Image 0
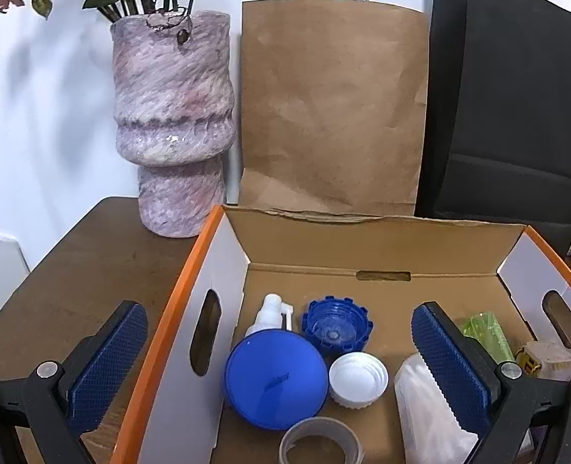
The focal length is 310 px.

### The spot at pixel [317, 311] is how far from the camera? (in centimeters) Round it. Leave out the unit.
24

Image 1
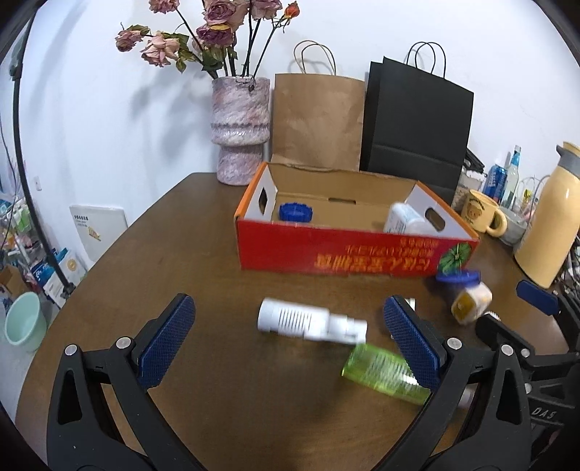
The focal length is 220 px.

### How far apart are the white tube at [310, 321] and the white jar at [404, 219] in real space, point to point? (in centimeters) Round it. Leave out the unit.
19

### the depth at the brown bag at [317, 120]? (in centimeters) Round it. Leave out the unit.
44

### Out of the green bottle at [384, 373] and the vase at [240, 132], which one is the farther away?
vase

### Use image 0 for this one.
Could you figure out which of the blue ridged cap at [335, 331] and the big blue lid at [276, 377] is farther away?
blue ridged cap

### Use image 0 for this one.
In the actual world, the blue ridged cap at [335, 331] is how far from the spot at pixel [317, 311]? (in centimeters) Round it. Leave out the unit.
2

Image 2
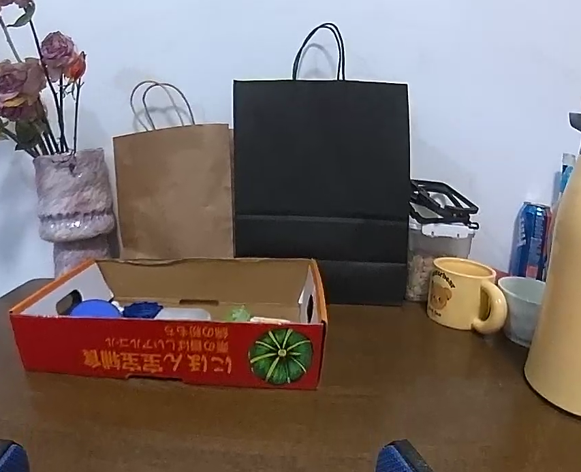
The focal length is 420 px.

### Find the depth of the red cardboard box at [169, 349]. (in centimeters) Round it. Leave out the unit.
36

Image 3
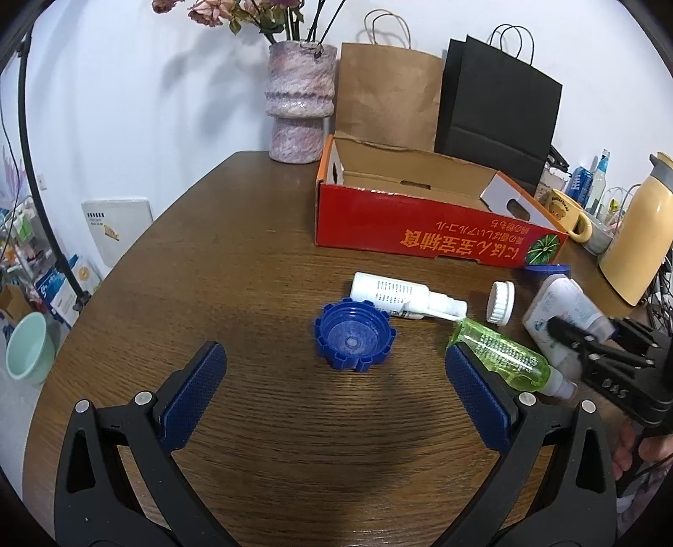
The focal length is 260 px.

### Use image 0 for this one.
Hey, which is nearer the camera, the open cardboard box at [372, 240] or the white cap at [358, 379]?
white cap

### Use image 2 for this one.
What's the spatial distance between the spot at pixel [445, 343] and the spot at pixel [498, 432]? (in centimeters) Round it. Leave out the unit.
18

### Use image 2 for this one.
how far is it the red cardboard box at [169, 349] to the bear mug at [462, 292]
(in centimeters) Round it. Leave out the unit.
38

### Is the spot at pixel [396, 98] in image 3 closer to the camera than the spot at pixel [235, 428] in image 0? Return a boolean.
False

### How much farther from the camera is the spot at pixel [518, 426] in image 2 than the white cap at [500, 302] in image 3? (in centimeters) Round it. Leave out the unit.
13

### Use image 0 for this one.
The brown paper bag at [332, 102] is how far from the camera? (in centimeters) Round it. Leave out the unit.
29

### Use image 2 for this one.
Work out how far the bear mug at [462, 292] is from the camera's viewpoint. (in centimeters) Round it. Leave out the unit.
52

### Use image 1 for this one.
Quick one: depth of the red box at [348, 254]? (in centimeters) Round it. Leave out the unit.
24

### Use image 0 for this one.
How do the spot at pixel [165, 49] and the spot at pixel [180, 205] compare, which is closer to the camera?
spot at pixel [165, 49]

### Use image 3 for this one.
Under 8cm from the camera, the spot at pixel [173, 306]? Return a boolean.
False

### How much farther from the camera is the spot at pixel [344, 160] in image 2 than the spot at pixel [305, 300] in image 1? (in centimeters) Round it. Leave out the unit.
36

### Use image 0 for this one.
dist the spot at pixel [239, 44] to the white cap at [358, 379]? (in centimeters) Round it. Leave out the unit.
34

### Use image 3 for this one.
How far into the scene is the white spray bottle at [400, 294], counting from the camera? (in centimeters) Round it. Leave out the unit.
19

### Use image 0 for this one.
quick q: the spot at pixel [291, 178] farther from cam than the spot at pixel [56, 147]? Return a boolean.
False

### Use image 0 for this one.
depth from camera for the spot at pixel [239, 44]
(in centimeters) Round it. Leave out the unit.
30

